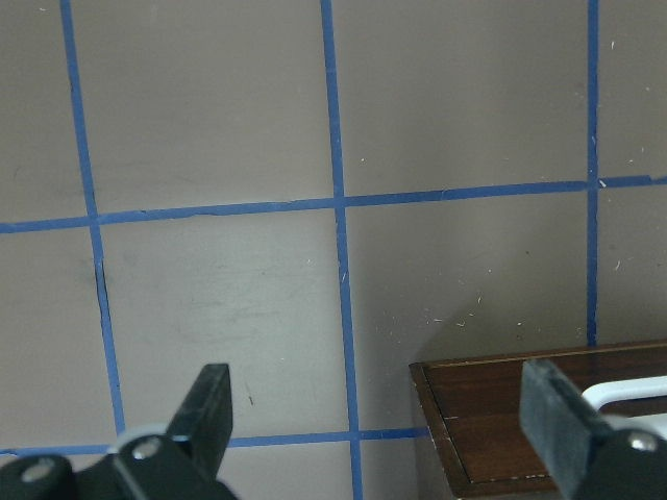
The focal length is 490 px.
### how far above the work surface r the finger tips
313 millimetres.

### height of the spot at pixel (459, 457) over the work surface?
170 millimetres.

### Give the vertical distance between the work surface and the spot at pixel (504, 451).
169 millimetres.

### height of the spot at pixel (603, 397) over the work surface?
170 millimetres.

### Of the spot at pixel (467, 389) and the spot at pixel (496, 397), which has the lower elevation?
The spot at pixel (467, 389).

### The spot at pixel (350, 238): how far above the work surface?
0 millimetres.

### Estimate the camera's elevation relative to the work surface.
466 millimetres.

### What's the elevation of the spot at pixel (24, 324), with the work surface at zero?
0 millimetres.

